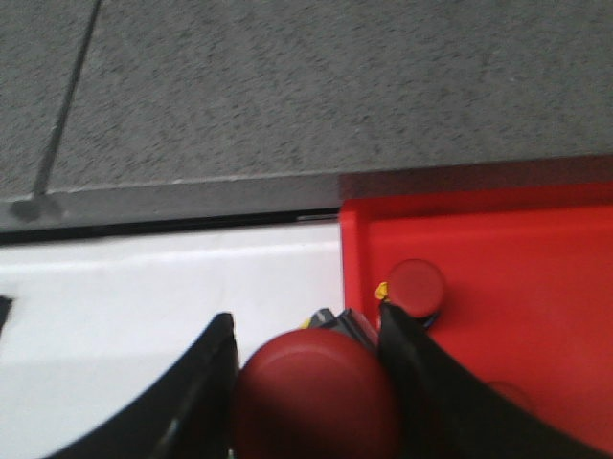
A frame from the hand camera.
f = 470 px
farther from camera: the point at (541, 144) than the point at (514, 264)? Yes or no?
no

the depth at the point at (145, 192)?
The distance from the camera to the point at (145, 192) is 13.5 in.

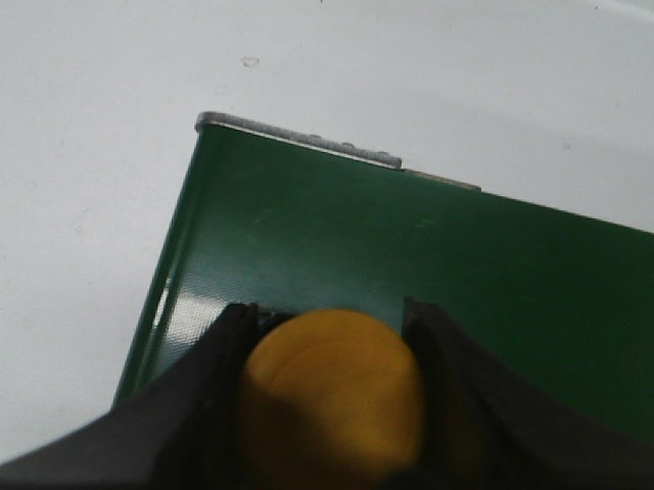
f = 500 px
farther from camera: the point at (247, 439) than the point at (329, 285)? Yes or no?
no

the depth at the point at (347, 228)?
The distance from the camera to the point at (347, 228) is 7.3 in.

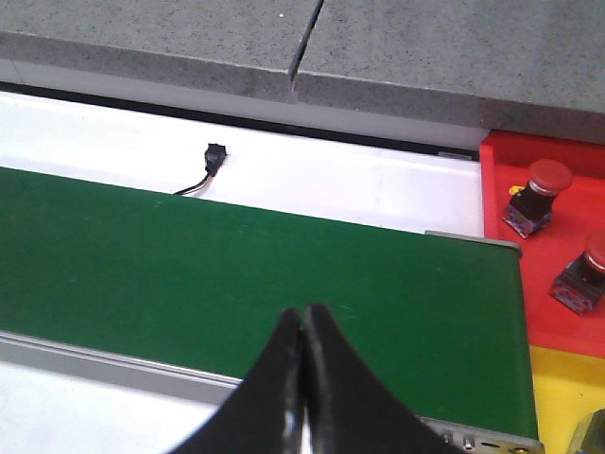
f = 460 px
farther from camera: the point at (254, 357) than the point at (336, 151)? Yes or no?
no

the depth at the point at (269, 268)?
The distance from the camera to the point at (269, 268) is 14.5 in.

